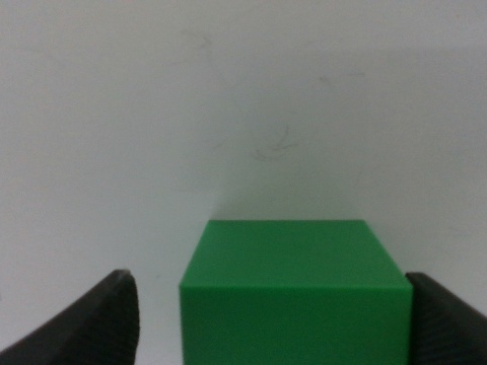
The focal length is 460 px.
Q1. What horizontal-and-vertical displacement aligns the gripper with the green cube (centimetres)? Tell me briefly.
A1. Move 0.5 cm to the right and 1.4 cm up to align with the green cube.

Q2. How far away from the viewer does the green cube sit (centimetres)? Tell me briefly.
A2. It's about 10.1 cm away.

